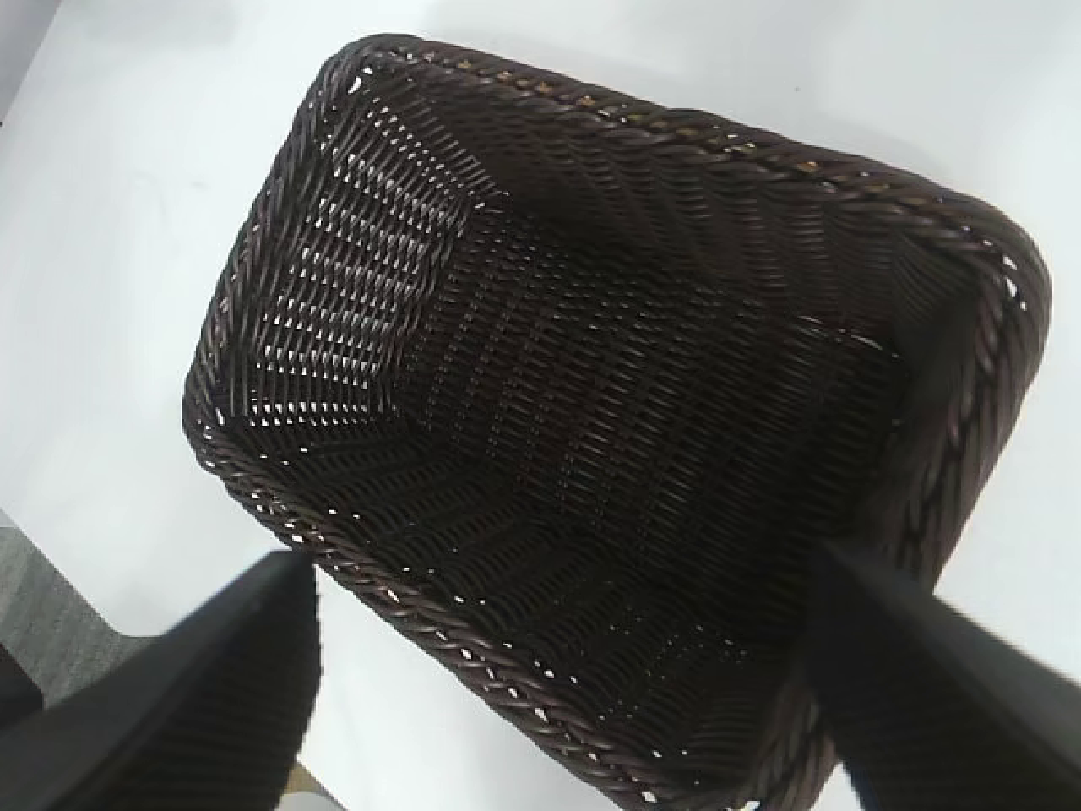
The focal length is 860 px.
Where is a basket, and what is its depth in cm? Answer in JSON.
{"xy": [340, 321], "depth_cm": 40.0}
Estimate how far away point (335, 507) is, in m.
0.334
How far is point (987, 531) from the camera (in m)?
0.306
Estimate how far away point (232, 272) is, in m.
0.365
